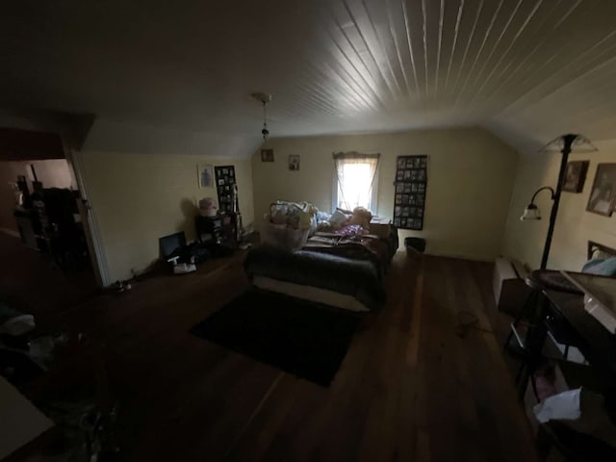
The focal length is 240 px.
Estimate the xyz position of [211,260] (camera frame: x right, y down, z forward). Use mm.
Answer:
(-1710, 519, 4215)

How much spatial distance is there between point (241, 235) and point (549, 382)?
4.86 metres

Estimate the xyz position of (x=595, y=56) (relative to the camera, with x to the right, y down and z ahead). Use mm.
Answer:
(1534, -933, 1272)

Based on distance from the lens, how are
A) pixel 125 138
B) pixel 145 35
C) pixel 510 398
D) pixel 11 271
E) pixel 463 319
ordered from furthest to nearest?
pixel 11 271 → pixel 125 138 → pixel 463 319 → pixel 510 398 → pixel 145 35

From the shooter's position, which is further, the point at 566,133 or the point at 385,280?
the point at 385,280

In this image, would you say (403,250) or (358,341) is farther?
(403,250)

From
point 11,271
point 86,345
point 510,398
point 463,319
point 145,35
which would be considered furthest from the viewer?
point 11,271

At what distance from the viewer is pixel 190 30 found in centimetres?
113

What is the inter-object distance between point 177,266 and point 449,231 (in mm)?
4616

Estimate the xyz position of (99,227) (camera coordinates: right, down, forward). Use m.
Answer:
(-2.70, -0.04, 3.09)

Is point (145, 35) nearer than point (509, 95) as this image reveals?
Yes

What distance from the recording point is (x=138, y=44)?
1.26 metres

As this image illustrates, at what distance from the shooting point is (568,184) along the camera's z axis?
236 cm

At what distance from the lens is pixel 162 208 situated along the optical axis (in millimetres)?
3859

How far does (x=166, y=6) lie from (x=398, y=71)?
140 centimetres

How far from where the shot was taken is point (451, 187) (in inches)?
161

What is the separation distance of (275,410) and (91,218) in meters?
3.19

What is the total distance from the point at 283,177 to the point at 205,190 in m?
1.68

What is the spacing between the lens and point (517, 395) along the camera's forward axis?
172 centimetres

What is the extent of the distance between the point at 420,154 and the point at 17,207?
318 inches

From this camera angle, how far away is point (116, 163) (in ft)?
10.5

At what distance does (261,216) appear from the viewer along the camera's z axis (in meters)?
5.91

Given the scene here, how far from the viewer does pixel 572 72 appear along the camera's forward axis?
4.91 feet
